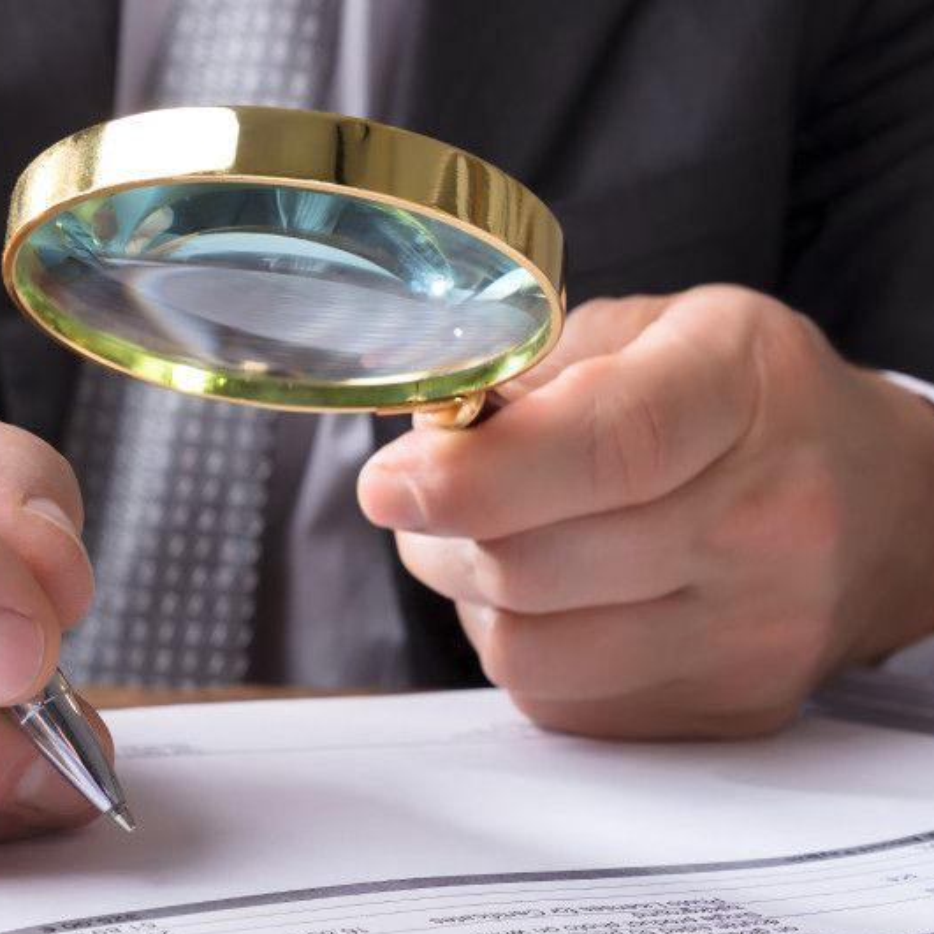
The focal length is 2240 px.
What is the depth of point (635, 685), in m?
0.432
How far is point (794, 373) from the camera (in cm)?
43.9
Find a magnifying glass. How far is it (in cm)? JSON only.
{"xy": [289, 261], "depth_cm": 34.6}
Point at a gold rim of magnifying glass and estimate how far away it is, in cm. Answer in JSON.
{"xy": [289, 166], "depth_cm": 30.4}
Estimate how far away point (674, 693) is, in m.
0.438
